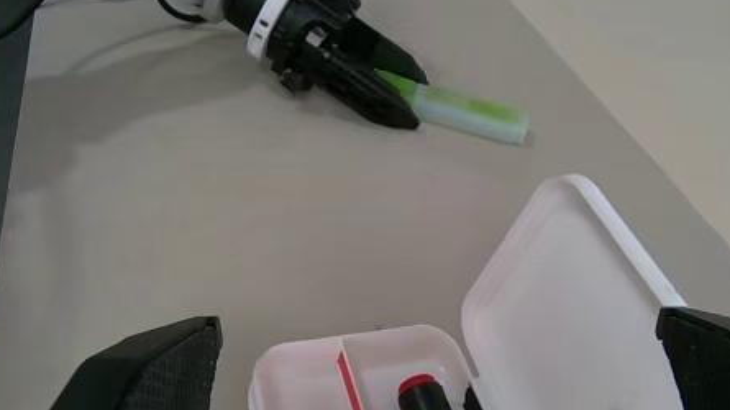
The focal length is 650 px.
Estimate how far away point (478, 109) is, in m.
0.438
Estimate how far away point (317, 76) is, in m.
0.408
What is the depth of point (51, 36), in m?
0.422
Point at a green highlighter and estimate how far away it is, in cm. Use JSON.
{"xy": [438, 107], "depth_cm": 43.4}
